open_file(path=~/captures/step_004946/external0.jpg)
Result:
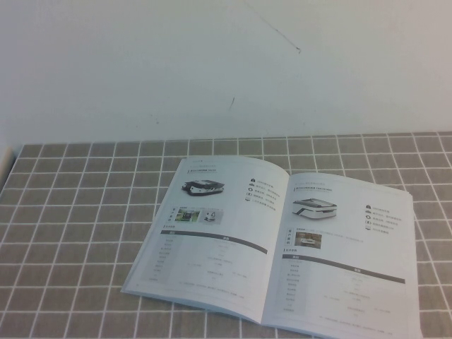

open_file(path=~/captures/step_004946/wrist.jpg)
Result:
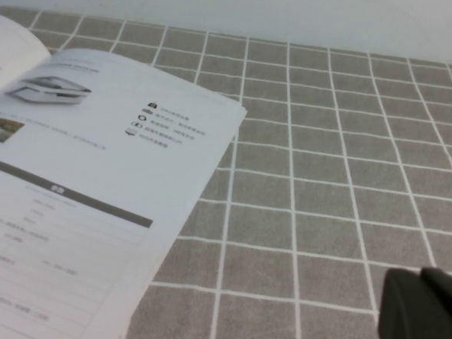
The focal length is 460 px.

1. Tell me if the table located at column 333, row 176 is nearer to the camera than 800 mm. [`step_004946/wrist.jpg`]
Yes.
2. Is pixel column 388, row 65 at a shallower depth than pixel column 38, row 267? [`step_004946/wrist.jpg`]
No.
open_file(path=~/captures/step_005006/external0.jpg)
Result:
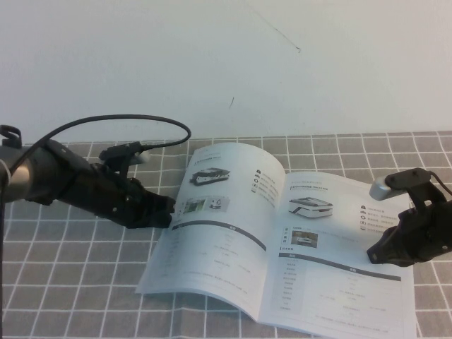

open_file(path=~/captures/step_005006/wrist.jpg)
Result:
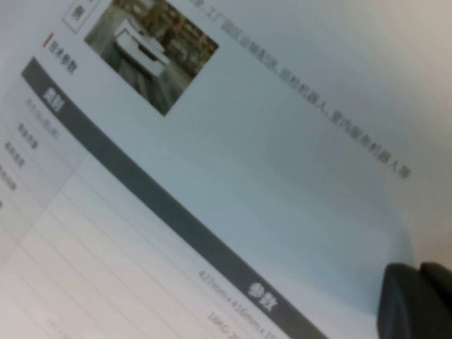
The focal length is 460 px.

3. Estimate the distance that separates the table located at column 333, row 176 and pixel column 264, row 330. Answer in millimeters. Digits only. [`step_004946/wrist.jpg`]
163
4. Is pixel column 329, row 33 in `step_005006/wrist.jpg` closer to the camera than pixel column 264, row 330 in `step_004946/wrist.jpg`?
Yes.
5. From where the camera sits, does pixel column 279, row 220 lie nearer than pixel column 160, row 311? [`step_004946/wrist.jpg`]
No.
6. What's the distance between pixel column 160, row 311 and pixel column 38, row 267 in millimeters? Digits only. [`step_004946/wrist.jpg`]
77
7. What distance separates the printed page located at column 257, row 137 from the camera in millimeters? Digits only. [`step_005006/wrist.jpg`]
131
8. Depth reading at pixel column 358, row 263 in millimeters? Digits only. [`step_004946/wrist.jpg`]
308
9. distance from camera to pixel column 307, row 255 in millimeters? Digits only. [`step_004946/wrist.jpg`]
308
